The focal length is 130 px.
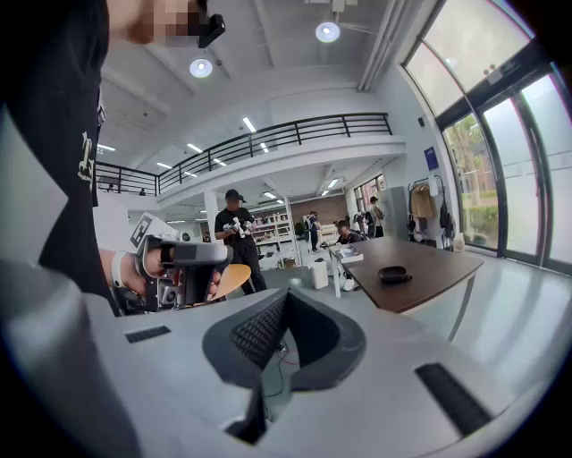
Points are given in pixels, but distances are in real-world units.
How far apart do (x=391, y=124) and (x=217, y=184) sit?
16.730 ft

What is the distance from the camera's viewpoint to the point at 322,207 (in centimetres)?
585.8

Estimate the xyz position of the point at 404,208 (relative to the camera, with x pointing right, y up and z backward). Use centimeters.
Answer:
(324.4, 44.5, -310.2)

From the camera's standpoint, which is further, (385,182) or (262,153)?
(385,182)

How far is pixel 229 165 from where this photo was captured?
3134 mm

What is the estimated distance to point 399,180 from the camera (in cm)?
315.8

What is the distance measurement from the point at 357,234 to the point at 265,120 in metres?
4.09

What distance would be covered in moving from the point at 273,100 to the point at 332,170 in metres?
2.90

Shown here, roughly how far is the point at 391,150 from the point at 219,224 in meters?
4.07

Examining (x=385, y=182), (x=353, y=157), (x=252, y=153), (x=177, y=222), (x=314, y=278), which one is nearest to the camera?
(x=314, y=278)

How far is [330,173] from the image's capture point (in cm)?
421.0

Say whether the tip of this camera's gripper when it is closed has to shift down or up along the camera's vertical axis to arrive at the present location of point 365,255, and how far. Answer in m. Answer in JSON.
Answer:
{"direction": "down", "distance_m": 0.218}

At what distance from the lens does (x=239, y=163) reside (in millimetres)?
3083

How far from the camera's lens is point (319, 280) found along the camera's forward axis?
6.778 ft

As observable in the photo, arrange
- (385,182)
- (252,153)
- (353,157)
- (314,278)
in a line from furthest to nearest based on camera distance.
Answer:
(385,182)
(252,153)
(353,157)
(314,278)

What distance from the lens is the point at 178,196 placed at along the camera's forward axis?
139.47 inches

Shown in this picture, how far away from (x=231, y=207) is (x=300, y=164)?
6.631ft

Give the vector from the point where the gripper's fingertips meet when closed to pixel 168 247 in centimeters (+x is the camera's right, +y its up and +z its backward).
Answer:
(-16.1, 2.1, -4.5)

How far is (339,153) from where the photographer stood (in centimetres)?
282.8

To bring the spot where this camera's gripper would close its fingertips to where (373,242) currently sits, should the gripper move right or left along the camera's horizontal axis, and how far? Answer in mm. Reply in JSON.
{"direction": "right", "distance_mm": 984}

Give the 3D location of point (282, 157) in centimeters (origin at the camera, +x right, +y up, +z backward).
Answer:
(-13.4, 156.1, -296.9)

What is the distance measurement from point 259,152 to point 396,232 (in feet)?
14.32

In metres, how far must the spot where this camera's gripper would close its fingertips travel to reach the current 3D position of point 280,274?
3.14

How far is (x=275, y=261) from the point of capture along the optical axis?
3.90 meters

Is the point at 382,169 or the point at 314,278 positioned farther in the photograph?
the point at 382,169

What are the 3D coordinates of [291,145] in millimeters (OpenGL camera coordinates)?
(82, 2043, -3193)
